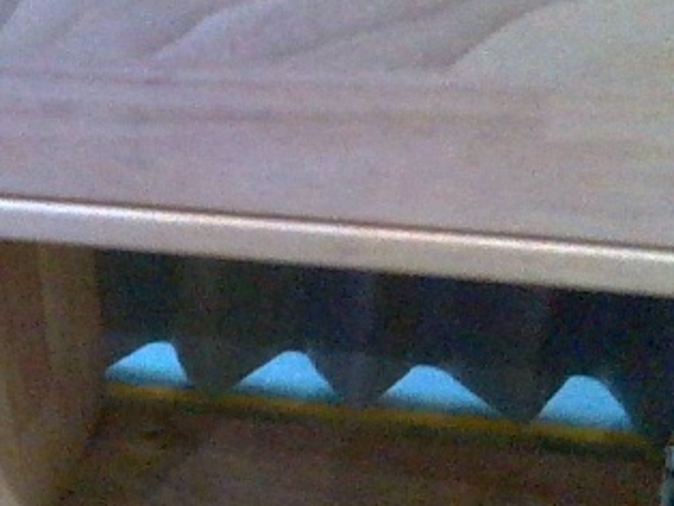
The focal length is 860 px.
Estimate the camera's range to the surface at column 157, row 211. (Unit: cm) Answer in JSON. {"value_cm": 35.1}
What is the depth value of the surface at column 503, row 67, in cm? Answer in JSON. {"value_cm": 30.8}
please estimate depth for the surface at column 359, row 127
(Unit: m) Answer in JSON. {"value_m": 0.323}
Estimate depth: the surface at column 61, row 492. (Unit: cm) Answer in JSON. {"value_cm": 65.5}
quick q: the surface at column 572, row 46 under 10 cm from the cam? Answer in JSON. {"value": false}
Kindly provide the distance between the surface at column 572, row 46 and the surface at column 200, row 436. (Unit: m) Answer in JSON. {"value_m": 0.559}
